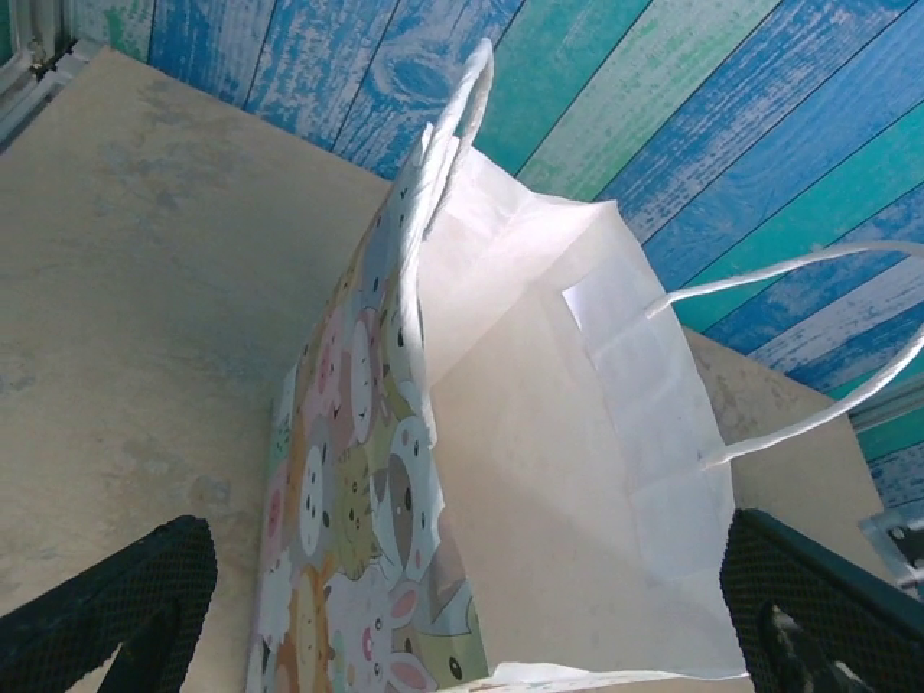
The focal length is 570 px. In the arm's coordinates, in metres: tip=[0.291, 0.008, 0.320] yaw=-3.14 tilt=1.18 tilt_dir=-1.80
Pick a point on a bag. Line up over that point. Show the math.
Bag: pixel (501, 475)
Going straight down, the gripper lands: below the picture
Gap right in the picture ≈ 0.124 m
Gap up in the picture ≈ 0.111 m
Picture right, in the arm's axes = (cos(yaw), sin(yaw)) = (cos(-3.14), sin(-3.14)) = (-1.000, -0.002)
Picture up, in the arm's axes = (-sin(yaw), cos(yaw)) = (0.002, -1.000)
Move = gap right × picture right + gap up × picture up = 0.124 × (-1.000, -0.002) + 0.111 × (0.002, -1.000) = (-0.124, -0.111) m
Goal = tip + move = (0.291, 0.008) + (-0.124, -0.111) = (0.167, -0.103) m
Length of the move = √((-0.124)² + (-0.111)²) = 0.166 m
Already lined up (within 0.02 m)? 0.166 ≥ 0.02, so no
